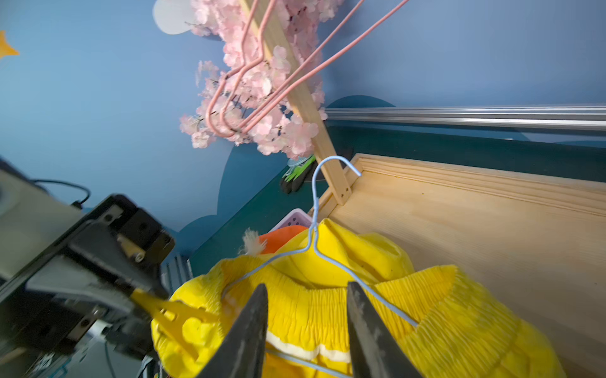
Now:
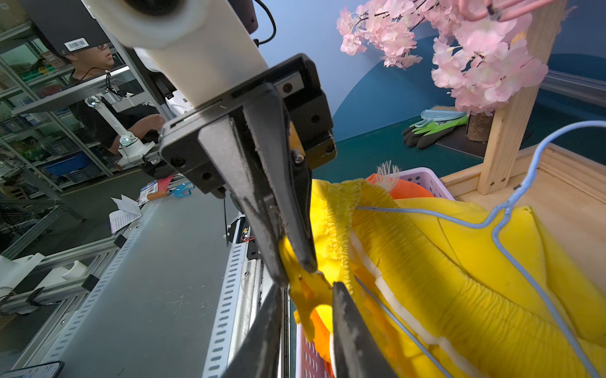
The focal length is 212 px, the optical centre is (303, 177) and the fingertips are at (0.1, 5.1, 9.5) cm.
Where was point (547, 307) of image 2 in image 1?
[354, 277]
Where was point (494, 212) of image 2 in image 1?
[310, 234]
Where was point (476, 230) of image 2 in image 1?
[307, 251]
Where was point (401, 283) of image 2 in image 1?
[279, 324]
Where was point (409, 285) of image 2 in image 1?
[283, 320]
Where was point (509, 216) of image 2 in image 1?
[317, 231]
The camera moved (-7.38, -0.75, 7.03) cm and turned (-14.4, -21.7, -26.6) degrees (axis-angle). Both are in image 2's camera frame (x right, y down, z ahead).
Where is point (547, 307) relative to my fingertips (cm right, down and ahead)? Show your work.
In image 1: (354, 277)
Lens distortion: small
With the camera's turn undone = (354, 277) rotated by (14.4, 21.7, 26.6) degrees = (395, 258)
Disparity in x = 395 - 547 = -152 px
Pixels from centre = 395 - 303 = 92 px
Depth = (focal length * move right - pixels from centre * move ahead) / disparity = (212 * (-7.38) - 92 * 7.03) / (-152) = (-1564.56 - 646.76) / (-152) = -2211.32 / (-152) = 14.5 cm
Right of the camera ≈ 16.7 cm
Down from the camera ≈ 8.4 cm
From the fingertips = (right, down, depth) - fingertips = (16.7, 8.4, 14.5) - (0.1, 5.1, 9.5) = (16.6, 3.3, 5.0) cm
Would closing now pinch that exact spot? no
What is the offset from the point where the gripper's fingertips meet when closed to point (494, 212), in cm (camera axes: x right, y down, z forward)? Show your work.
In image 1: (310, 234)
Lens distortion: small
With the camera's turn undone = (310, 234) rotated by (14.4, 21.7, 26.6) degrees = (375, 199)
Disparity in x = 375 - 494 = -119 px
Pixels from centre = 375 - 303 = 72 px
Depth = (focal length * move right - pixels from centre * move ahead) / disparity = (212 * (-7.38) - 72 * 7.03) / (-119) = (-1564.56 - 506.16) / (-119) = -2070.72 / (-119) = 17.4 cm
Right of the camera = (x - centre x) * depth / focal length = (494 - 303) * 17.4 / 212 = 15.7 cm
Down from the camera = (y - centre y) * depth / focal length = (212 - 177) * 17.4 / 212 = 2.9 cm
From the fingertips = (right, down, depth) - fingertips = (15.7, 2.9, 17.4) - (0.1, 5.1, 9.5) = (15.6, -2.2, 7.9) cm
Would closing now pinch that exact spot? no
